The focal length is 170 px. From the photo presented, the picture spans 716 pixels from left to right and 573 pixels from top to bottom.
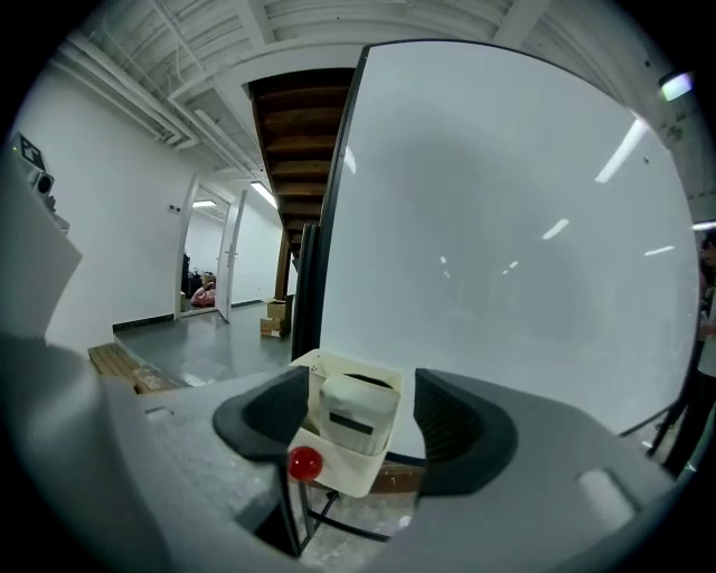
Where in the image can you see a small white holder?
(349,476)

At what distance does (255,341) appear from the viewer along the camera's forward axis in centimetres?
169.2

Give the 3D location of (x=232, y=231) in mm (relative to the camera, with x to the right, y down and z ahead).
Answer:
(-1931, -832, 2139)

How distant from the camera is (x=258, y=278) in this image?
361.7 cm

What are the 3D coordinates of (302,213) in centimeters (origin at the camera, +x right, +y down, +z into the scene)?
(-76.2, -96.9, 208.5)

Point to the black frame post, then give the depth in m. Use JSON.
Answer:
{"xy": [330, 202], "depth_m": 0.211}

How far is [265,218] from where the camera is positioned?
3.436 meters

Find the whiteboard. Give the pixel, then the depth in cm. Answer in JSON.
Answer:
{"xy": [505, 246], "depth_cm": 15.0}

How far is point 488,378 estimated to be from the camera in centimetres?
15.1

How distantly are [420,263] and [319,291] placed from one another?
0.127m

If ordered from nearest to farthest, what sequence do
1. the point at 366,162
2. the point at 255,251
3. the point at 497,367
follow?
the point at 497,367 → the point at 366,162 → the point at 255,251

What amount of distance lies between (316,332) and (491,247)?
23.4 cm

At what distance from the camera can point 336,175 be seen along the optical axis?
0.210 m

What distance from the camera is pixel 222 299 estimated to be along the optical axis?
2.247 meters

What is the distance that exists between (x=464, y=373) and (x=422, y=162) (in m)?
0.255

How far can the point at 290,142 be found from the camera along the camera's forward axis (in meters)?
1.367

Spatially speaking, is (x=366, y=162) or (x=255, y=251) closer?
(x=366, y=162)

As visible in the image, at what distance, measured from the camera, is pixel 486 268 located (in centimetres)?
15.7

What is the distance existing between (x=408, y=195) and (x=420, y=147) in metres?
0.076

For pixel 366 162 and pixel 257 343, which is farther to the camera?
pixel 257 343
